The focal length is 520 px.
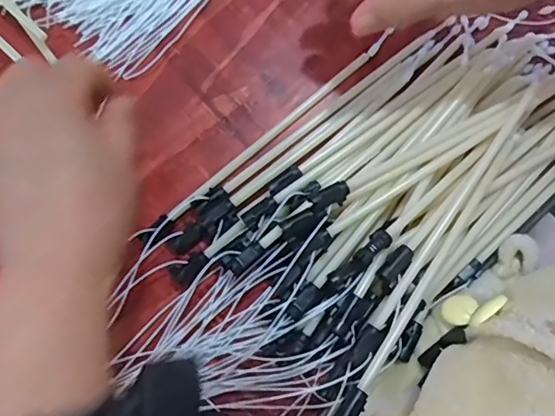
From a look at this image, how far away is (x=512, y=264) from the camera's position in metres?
0.31

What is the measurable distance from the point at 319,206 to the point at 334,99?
100 millimetres

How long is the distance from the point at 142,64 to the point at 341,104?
0.465 ft

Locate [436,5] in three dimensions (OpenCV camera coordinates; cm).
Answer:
(8.2, -10.4, 26.1)

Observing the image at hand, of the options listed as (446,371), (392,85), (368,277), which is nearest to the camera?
(446,371)

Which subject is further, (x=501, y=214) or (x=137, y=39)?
(x=137, y=39)

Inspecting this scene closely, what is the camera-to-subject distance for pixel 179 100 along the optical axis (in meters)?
0.36

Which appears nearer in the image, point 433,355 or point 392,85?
point 433,355

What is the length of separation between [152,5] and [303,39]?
11.0 cm

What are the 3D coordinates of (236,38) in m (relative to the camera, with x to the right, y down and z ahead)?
(-0.029, -0.122, 0.371)

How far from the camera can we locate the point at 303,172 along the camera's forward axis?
0.33 meters

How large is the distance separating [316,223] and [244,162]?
0.08 metres

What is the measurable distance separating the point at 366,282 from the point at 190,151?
150 millimetres

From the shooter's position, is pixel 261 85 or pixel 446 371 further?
pixel 261 85

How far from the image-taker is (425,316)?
0.30 m

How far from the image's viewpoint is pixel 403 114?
0.34 m

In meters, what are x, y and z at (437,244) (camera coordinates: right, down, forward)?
(0.095, 0.022, 0.303)

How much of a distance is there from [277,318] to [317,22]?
213 mm

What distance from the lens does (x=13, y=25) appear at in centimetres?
37.3

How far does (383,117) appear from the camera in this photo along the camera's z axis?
0.34m

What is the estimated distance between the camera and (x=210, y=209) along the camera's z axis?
1.088 feet

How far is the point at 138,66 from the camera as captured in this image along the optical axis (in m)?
0.36

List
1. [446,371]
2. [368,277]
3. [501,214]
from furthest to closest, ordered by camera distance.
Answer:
[501,214] > [368,277] > [446,371]
